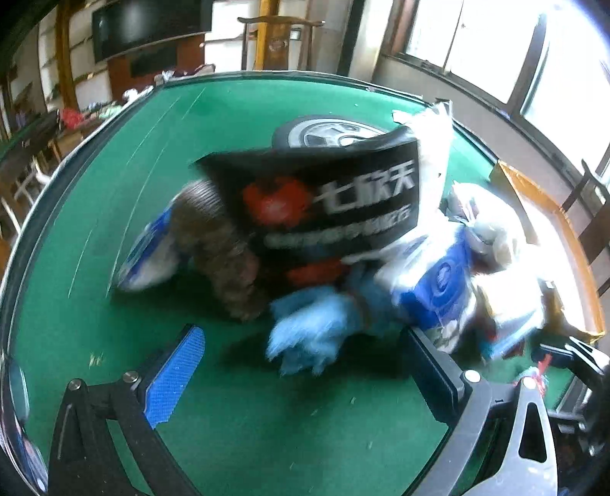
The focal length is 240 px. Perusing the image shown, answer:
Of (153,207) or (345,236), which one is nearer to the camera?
(345,236)

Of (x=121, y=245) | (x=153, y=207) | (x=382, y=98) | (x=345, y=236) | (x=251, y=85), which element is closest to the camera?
(x=345, y=236)

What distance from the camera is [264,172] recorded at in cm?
8.5

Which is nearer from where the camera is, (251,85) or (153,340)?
(153,340)

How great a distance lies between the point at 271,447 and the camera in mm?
87

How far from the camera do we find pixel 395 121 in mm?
391

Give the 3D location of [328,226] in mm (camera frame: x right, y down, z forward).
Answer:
(10, -9, 99)

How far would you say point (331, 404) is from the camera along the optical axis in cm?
10.6

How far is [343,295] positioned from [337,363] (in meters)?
0.042

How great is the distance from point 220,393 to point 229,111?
0.367 m

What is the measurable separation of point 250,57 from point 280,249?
237.5cm

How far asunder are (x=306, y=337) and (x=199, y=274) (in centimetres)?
8.3

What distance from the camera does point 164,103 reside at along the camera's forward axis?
13.53 inches

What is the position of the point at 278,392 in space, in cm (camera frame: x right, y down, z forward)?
(-1.4, 7.5, 10.7)

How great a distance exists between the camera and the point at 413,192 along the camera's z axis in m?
0.096

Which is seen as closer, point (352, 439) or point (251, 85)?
point (352, 439)

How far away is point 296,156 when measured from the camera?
3.16 inches

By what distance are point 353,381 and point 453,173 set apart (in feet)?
1.088

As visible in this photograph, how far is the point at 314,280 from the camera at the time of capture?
118mm

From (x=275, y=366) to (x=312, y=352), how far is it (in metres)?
0.025

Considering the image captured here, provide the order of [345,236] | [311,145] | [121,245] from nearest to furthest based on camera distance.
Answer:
[345,236] < [121,245] < [311,145]

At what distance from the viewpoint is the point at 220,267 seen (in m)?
0.113

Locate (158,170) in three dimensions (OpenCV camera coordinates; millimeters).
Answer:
(-153, -83, 204)
